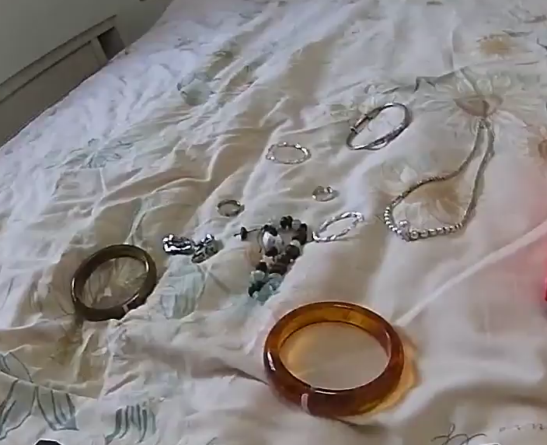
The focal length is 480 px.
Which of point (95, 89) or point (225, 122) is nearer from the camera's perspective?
point (225, 122)

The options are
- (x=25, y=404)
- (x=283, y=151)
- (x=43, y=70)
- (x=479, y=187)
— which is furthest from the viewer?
(x=43, y=70)

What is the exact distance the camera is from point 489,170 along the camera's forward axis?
13.90 inches

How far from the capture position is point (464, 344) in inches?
9.23

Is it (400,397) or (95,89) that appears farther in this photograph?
(95,89)

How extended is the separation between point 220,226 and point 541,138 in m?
0.288

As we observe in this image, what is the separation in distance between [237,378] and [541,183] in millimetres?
260

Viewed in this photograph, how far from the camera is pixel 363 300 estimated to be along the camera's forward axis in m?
0.289

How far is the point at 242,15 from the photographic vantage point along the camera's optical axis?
1254 millimetres

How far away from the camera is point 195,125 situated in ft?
1.979

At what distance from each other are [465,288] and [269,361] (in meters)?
0.123

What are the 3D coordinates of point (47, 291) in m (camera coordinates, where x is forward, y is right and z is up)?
(0.362, -0.186, -0.051)

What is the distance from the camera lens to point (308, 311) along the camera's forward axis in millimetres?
277

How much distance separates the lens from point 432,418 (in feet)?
0.677

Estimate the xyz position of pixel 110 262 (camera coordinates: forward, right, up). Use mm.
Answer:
(400, -141, -32)

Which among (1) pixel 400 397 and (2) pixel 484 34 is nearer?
(1) pixel 400 397

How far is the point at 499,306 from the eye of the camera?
0.247 meters

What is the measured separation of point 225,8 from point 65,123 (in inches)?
27.84

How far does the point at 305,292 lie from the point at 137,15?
7.495 ft

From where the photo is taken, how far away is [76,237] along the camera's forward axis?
418mm

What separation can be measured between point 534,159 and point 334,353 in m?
0.235

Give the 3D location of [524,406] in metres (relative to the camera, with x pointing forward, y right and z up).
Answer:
(0.193, 0.120, -0.082)

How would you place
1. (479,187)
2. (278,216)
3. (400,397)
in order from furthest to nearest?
(278,216)
(479,187)
(400,397)
